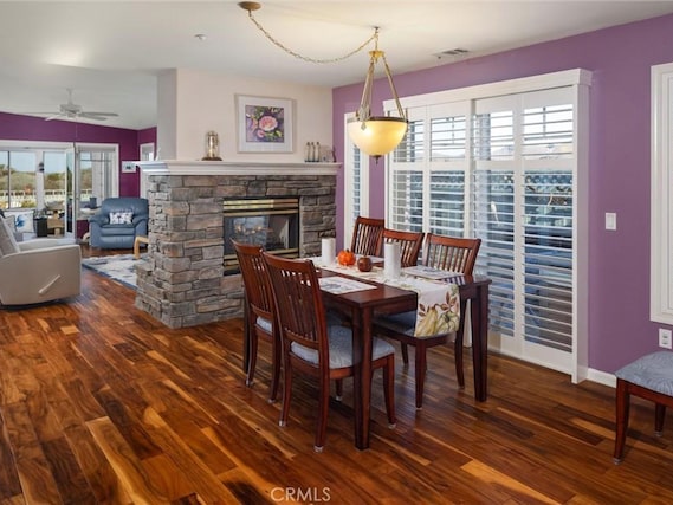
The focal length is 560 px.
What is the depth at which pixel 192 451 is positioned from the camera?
9.30ft

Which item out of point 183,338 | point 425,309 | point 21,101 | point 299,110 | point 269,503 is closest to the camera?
point 269,503

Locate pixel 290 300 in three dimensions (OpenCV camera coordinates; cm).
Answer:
(-24, 26, 294)

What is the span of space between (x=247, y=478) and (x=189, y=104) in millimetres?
3733

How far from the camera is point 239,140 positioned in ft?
18.3

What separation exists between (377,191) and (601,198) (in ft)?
7.68

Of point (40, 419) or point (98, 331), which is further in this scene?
point (98, 331)

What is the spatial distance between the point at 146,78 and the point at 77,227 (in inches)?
251

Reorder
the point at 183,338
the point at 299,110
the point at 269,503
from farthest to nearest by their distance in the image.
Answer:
1. the point at 299,110
2. the point at 183,338
3. the point at 269,503

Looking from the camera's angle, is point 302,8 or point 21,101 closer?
point 302,8

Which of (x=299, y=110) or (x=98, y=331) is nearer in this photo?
(x=98, y=331)

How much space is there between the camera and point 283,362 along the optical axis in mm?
3338

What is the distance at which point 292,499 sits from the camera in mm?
2416

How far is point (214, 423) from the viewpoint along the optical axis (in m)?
3.15

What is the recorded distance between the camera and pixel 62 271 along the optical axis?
6.03 meters

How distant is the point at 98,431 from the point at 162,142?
3178 millimetres

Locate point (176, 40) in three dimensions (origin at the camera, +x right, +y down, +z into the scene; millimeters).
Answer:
(-1178, -1561, 4107)

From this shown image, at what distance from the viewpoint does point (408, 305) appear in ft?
10.0

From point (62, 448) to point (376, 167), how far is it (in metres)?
3.75

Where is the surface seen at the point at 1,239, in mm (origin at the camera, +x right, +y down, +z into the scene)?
(-3410, -132, 5686)

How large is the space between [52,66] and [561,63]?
15.6 feet

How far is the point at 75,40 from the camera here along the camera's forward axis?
4.16 m

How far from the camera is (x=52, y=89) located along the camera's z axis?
707 centimetres
